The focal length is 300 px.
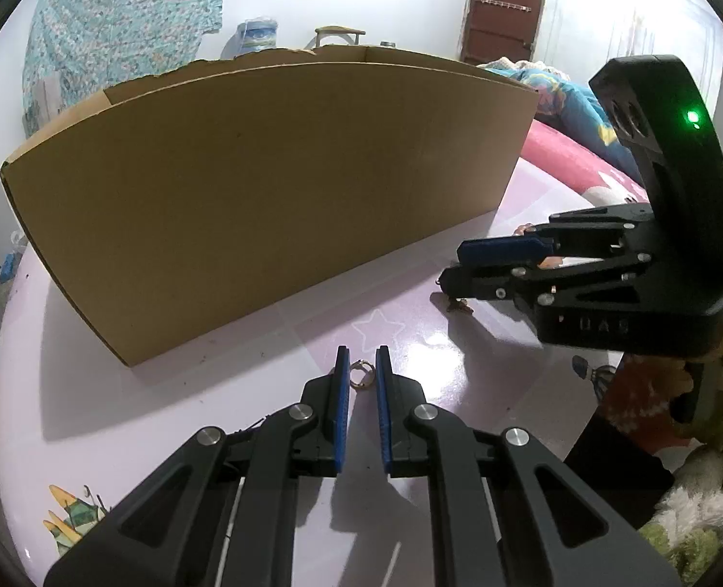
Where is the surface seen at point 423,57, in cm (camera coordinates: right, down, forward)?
(5.8, -22.1, 21.1)

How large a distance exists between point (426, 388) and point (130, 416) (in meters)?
0.138

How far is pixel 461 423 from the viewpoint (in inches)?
2.87

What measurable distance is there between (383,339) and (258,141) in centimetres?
10.2

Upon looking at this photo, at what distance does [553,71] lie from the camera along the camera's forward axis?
681 millimetres

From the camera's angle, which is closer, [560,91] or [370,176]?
[370,176]

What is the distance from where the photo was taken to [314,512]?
0.286 ft

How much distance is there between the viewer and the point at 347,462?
102mm

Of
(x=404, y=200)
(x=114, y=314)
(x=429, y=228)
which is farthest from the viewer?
(x=429, y=228)

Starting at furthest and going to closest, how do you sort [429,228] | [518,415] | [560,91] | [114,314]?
[560,91], [429,228], [518,415], [114,314]

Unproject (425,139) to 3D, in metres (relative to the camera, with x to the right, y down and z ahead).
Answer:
(0.031, -0.074, 0.128)

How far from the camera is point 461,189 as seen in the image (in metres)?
0.178

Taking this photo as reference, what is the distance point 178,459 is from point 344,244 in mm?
122

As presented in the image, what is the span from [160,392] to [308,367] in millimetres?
73

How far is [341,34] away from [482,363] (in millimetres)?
2398

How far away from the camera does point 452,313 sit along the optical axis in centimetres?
15.6

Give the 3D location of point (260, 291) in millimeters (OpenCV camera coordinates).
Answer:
(-48, -1, 137)

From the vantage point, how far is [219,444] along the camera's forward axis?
0.064 meters

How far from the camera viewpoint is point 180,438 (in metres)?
0.097

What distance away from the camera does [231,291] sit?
0.412 feet

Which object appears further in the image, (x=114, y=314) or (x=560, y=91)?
(x=560, y=91)

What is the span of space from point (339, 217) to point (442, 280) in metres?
0.064

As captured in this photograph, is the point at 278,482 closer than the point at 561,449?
Yes
